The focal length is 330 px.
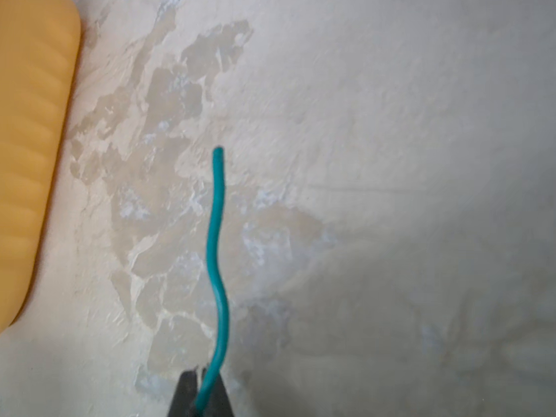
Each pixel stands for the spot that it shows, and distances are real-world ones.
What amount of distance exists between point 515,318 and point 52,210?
8.14 inches

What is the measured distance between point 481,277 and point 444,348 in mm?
17

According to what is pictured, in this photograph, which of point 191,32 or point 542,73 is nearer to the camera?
point 542,73

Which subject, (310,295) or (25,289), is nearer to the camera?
(310,295)

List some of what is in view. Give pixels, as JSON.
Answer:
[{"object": "teal cable", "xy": [213, 245]}]

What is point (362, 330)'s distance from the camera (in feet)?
0.313

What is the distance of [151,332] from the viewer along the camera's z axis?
0.410ft

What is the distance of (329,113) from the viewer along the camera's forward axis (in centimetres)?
11.3

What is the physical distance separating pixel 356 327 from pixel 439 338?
0.059 ft

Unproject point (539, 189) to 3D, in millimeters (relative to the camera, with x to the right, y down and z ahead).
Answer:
(54, -4, 88)

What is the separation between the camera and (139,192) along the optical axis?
145 millimetres

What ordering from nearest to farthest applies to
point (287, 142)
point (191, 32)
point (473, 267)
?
point (473, 267), point (287, 142), point (191, 32)

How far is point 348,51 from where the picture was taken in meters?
0.115

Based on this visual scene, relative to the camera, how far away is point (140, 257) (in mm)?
136

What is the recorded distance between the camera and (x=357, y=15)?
11.6cm

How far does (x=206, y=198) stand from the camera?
127 mm

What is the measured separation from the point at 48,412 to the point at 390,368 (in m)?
0.155

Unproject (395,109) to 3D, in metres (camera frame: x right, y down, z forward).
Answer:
(0.031, -0.026, 0.104)
